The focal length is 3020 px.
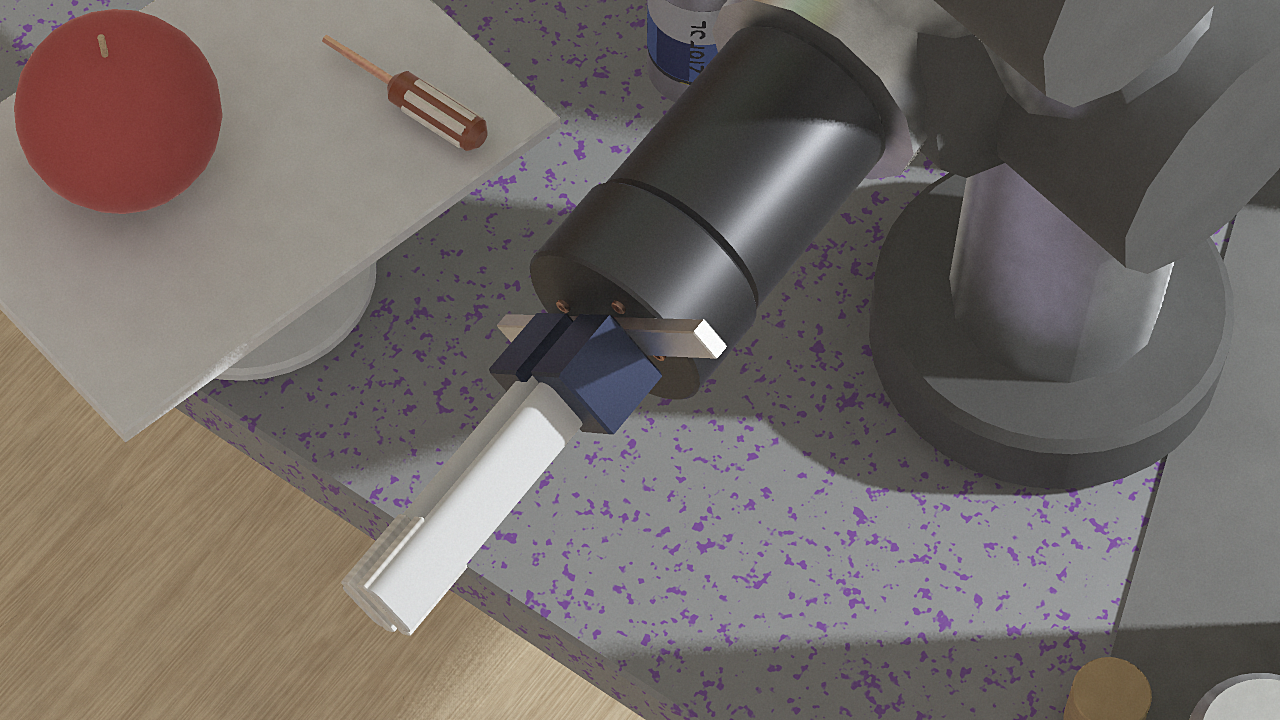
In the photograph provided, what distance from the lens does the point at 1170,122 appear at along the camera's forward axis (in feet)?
3.18

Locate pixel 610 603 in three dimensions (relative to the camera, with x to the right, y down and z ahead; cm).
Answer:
(-1.1, 9.2, 113.8)

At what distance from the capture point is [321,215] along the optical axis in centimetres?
112.4

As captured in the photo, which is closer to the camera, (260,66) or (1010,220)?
(1010,220)

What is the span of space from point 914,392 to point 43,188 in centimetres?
33.8

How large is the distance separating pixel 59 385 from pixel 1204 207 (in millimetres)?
1339

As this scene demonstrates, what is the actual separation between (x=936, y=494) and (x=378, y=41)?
277 mm

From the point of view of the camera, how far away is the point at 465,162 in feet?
3.73

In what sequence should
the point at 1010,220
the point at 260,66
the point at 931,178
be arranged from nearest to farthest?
the point at 1010,220, the point at 260,66, the point at 931,178

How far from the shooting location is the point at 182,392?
1.09 metres

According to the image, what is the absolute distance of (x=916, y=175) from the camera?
1.24 meters

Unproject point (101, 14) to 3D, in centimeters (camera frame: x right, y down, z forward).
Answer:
(-19.5, -12.5, 109.3)

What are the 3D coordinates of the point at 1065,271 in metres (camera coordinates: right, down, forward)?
(0.153, -0.032, 1.084)

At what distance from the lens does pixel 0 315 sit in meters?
2.25

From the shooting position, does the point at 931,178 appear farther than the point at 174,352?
Yes

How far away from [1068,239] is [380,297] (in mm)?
293

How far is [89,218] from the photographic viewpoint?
3.683ft

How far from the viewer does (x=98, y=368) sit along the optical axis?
1089 mm

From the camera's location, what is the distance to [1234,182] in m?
1.04

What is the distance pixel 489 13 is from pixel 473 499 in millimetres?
403

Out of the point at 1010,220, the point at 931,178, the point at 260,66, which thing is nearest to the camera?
the point at 1010,220

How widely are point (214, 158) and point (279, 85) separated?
41 mm

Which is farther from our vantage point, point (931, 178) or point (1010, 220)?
point (931, 178)
